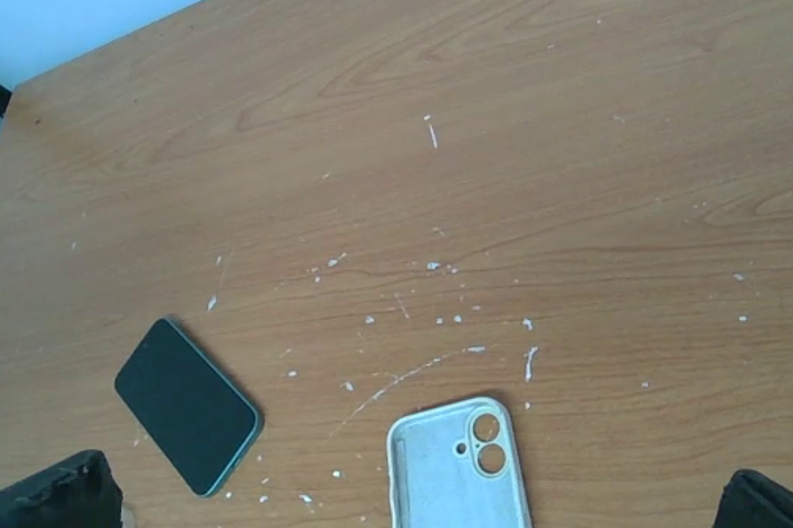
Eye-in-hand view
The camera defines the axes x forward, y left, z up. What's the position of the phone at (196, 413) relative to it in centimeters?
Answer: (44.5, 15.5, -10.0)
